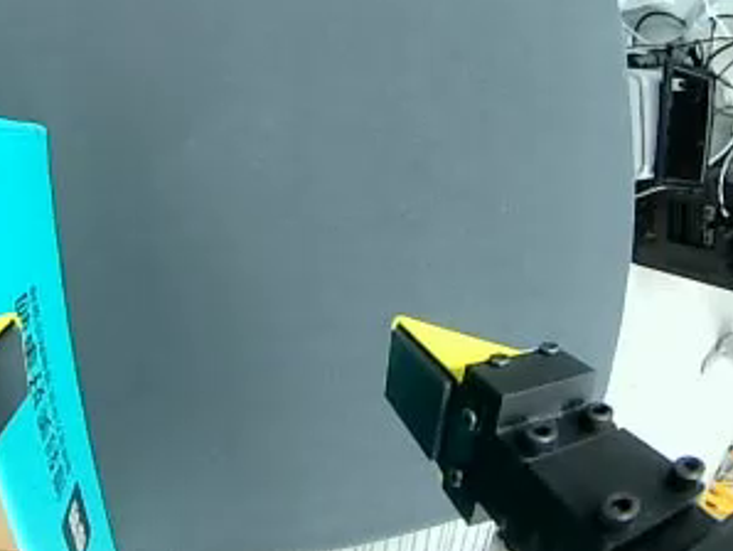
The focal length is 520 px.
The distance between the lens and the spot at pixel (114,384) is 31 centimetres.
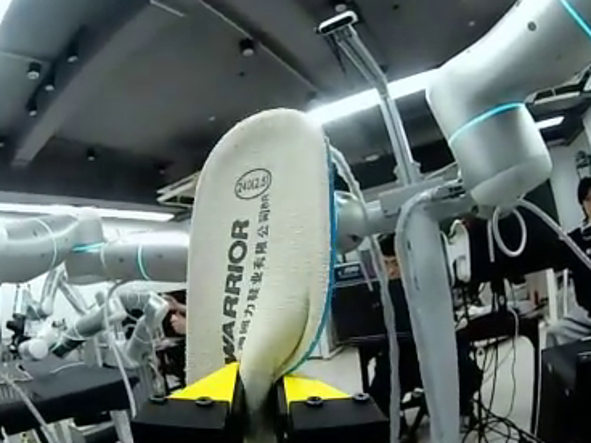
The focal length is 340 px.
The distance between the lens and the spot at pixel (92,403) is 99 centimetres.
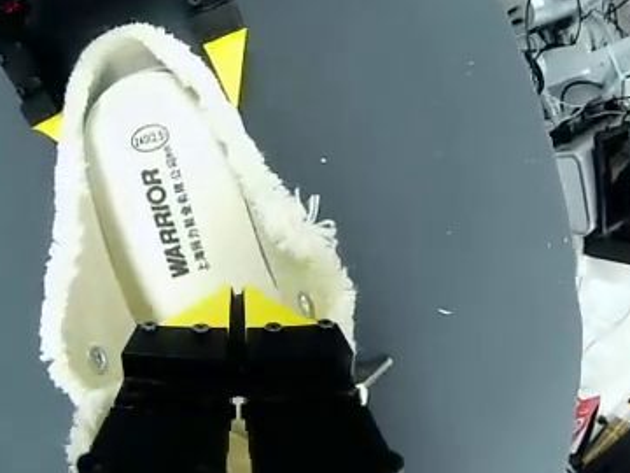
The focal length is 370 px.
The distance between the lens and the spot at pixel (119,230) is 13 centimetres.
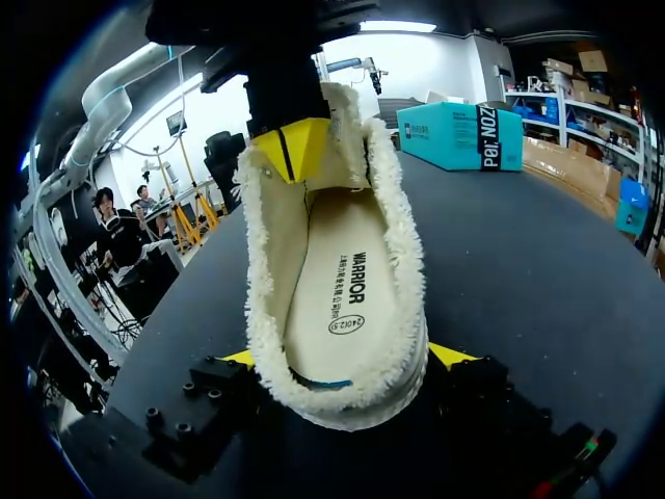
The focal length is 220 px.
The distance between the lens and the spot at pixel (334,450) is 7 centimetres.
